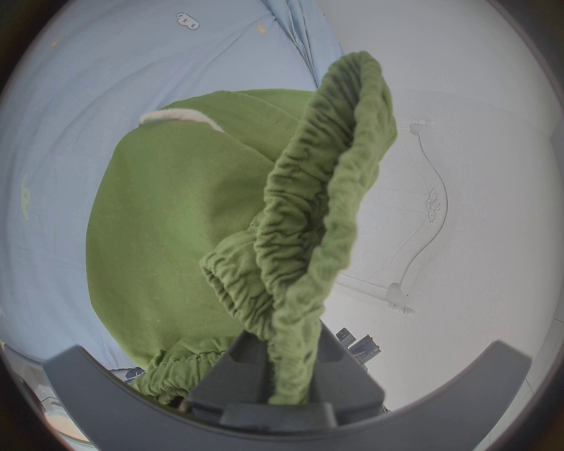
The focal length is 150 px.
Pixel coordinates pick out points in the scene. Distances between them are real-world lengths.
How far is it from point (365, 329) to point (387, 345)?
0.201 m

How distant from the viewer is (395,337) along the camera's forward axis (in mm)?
725

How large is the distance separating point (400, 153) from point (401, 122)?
1.035 feet

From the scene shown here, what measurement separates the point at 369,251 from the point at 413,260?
0.300m

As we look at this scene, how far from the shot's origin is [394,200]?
890mm

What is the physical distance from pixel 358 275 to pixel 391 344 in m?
0.562

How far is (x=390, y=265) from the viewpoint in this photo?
2.793ft

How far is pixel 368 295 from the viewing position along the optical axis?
0.896 meters

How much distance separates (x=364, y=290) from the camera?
0.921 metres

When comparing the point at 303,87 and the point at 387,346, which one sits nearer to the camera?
the point at 303,87

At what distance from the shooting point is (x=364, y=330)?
857mm

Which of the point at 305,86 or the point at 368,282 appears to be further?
the point at 368,282

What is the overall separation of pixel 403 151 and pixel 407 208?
445mm

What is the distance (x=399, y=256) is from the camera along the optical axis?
32.54 inches

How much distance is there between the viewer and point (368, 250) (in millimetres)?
954

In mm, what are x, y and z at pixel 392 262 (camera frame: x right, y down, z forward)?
(720, 239, 845)

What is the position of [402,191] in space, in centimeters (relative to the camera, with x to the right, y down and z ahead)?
(82.2, -23.3, 86.0)

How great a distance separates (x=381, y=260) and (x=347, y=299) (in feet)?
1.178

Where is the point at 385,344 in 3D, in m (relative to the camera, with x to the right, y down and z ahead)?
(0.708, 0.814, 0.750)

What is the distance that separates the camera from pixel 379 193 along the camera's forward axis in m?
0.953

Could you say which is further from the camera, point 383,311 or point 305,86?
point 383,311
